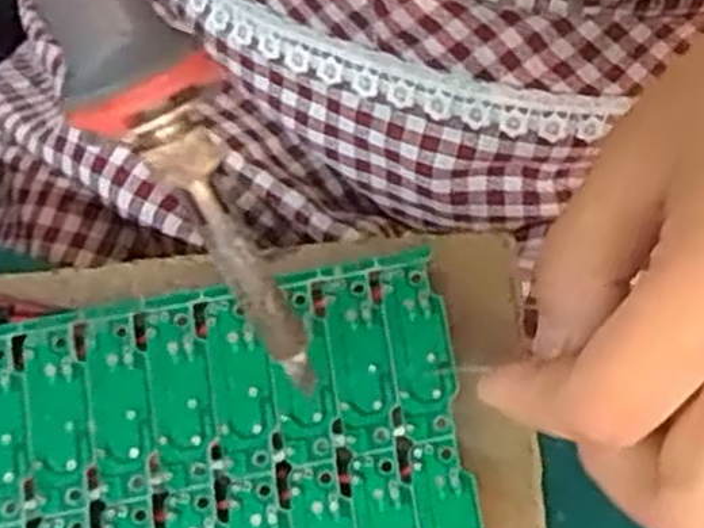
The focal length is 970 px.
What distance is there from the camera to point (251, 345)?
0.793 ft

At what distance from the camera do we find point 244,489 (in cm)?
23.4

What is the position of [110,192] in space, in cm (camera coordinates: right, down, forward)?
(-7.8, -2.4, 35.2)

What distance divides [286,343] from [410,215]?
15.7cm

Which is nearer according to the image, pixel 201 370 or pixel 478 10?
pixel 201 370

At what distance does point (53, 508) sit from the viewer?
0.240 m

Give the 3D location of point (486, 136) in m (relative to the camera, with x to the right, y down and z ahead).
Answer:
(0.046, -0.042, 0.318)

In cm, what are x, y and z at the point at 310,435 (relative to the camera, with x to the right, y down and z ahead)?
(-0.8, 4.0, 23.4)

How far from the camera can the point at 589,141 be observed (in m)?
0.316

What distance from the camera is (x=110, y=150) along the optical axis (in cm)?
35.4

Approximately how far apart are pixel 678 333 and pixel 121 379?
0.135 meters

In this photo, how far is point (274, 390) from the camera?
23.8cm

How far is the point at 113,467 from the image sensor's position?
24.0 centimetres

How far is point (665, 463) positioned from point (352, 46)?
18.7 centimetres

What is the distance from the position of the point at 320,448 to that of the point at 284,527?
19 mm

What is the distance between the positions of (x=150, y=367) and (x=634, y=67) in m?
0.173

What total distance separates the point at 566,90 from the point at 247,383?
142 millimetres

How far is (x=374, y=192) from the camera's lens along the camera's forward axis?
35.4cm

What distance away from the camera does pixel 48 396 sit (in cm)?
24.6
